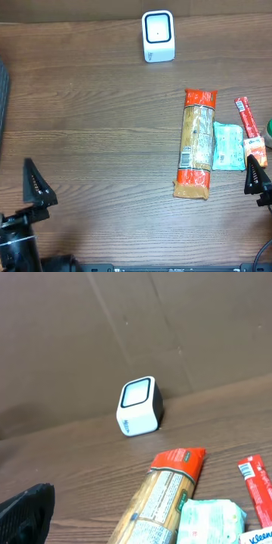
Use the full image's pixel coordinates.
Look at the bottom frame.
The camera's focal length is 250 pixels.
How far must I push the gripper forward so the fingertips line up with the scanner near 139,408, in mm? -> Roughly 412 millimeters.
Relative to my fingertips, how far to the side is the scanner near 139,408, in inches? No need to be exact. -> Left: 3 inches.
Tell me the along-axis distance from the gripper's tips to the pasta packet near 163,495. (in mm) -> Roughly 165 millimeters.
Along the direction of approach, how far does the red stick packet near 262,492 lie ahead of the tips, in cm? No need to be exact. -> Roughly 15 centimeters.
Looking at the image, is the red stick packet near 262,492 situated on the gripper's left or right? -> Right.
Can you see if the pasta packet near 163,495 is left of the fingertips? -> Yes.
